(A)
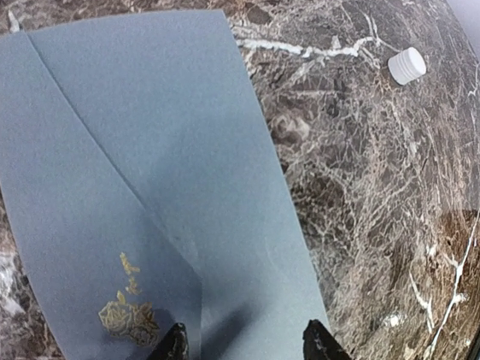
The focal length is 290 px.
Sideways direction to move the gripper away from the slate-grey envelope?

Right.

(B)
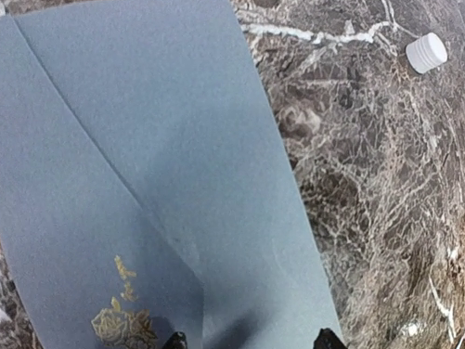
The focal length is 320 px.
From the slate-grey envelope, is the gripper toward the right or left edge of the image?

Right.

